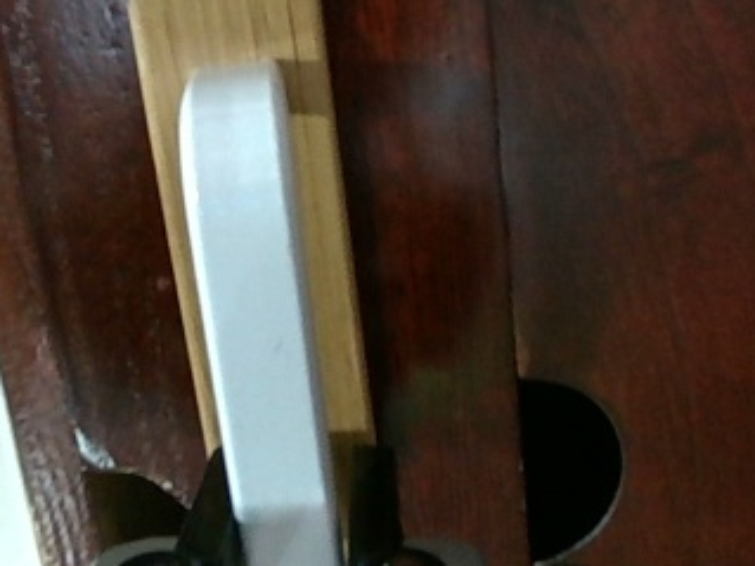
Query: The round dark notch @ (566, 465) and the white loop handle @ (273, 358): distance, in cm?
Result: Straight line: 8.3 centimeters.
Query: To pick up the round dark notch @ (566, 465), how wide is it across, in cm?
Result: Looks like 2.0 centimeters.
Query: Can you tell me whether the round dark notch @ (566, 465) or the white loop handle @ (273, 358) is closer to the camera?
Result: The white loop handle, by the look of it.
